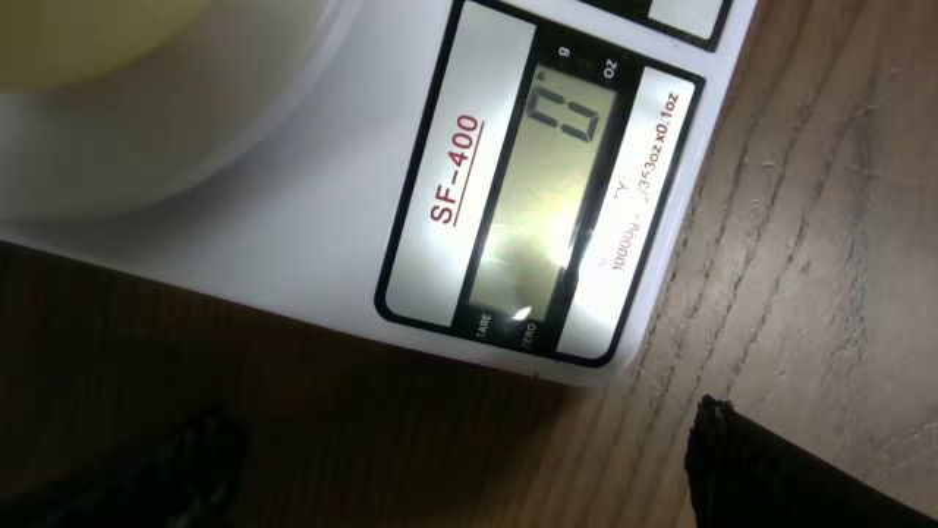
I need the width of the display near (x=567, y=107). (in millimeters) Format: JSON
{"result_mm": 18}
